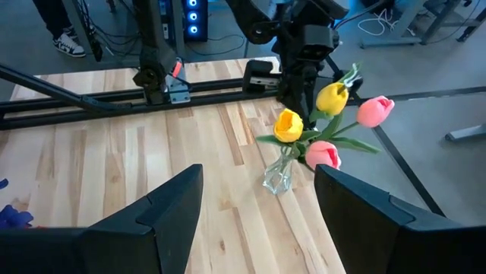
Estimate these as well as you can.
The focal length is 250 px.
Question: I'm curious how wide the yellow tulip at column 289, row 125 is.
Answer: 32 mm

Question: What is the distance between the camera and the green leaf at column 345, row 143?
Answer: 347 mm

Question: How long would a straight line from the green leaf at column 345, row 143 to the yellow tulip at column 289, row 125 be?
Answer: 114 mm

